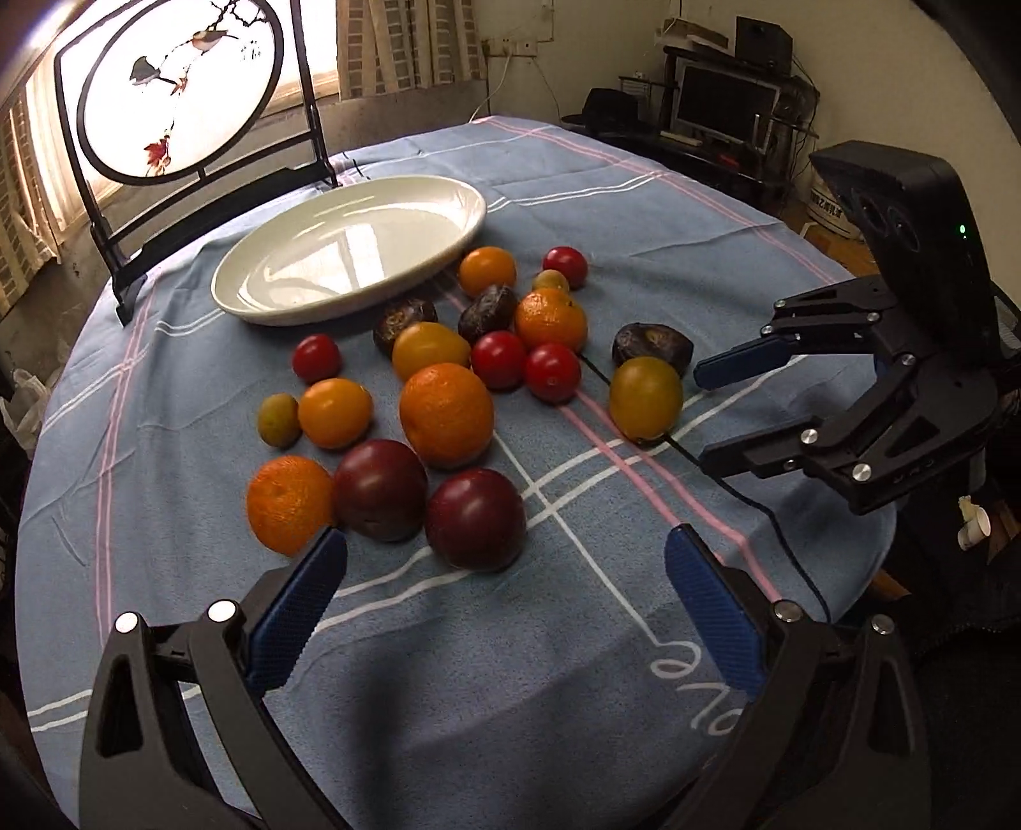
**Question:** check: width of the dark red fruit at x=476, y=511 < 77 mm?
**Answer:** yes

**Question:** The orange at x=445, y=407 and the white plate at x=352, y=246: which one is nearer to the camera? Answer in a sentence.
**Answer:** The nearer to the camera, of the orange at x=445, y=407 and the white plate at x=352, y=246, is the orange.

